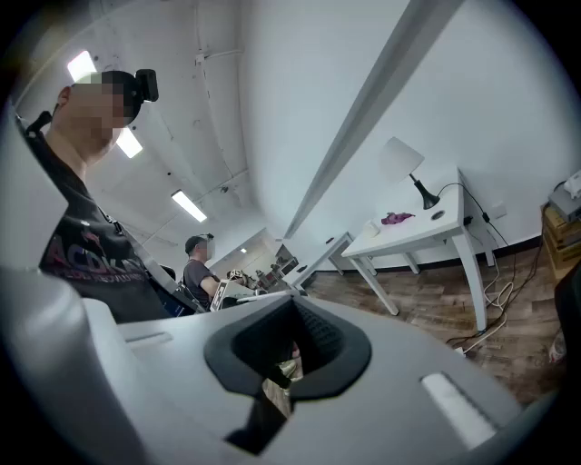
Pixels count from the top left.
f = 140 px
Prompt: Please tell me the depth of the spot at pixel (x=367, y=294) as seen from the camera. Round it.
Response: About 1.5 meters.

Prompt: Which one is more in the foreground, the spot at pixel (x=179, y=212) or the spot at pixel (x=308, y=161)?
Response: The spot at pixel (x=308, y=161).

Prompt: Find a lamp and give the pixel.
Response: (x=405, y=163)

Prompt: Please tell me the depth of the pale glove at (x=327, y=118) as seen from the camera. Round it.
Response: I'd need a view that shows the pale glove, and this one doesn't.

